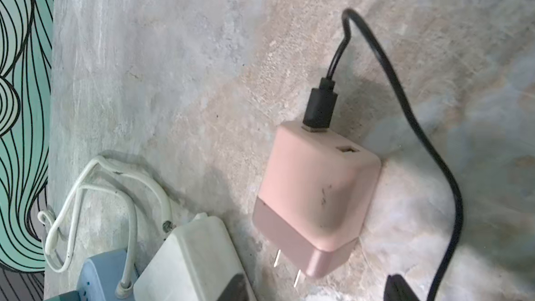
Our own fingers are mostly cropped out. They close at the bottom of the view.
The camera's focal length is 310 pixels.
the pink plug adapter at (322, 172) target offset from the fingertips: 0.4 cm right / 2.3 cm up / 2.8 cm forward.
